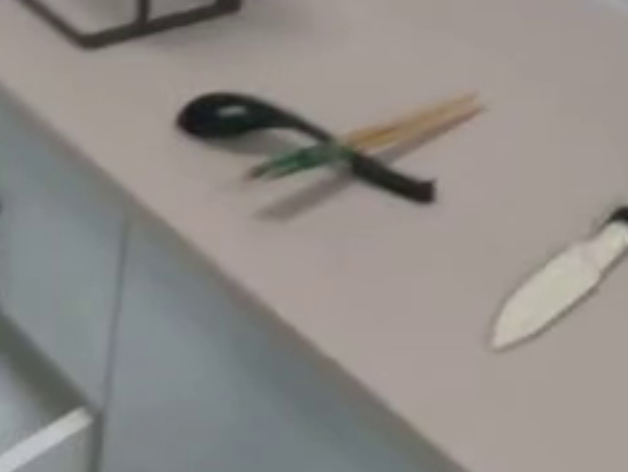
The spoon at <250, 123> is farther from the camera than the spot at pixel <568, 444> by 4 inches.
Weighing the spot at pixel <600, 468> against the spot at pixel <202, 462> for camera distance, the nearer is the spot at pixel <600, 468>.
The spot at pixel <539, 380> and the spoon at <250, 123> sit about 9 inches from each other.
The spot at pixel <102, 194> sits 19 inches from the camera.
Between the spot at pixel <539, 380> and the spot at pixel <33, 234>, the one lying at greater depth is the spot at pixel <33, 234>.
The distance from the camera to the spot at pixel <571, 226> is 22 inches.
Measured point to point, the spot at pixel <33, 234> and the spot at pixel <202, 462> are 8 inches apart.
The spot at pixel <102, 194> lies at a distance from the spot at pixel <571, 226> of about 11 inches.
